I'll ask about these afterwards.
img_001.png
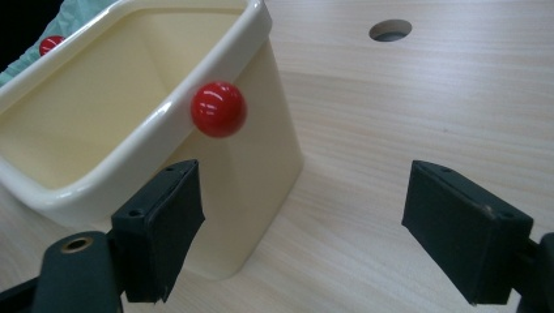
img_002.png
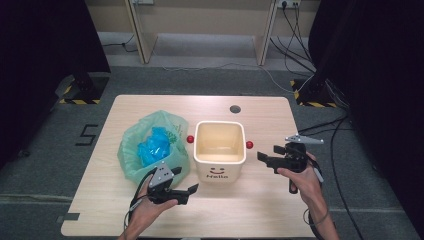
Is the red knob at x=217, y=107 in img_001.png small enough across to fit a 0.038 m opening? yes
